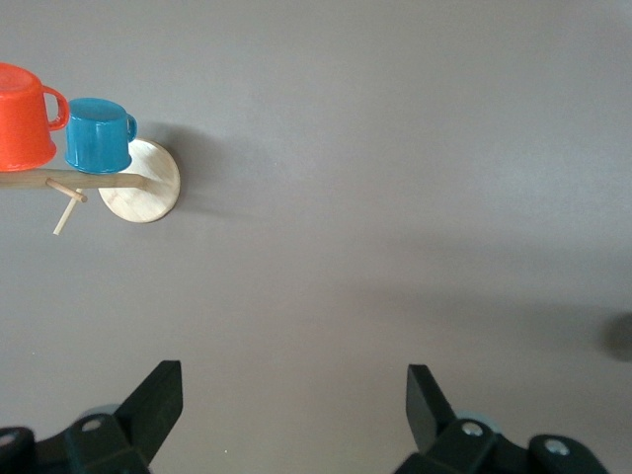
In the left-right direction, how far is the orange-red mug from the fingers? Tell me briefly.
Answer:
Approximately 24.0 cm to the left.
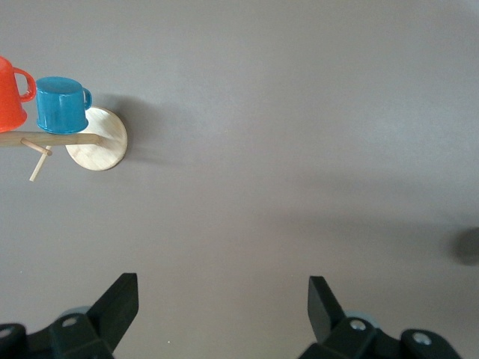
In the left-right direction, how far is the red mug at (11, 96) from the fingers? Tell me briefly.
Answer:
Approximately 25.8 cm to the left.
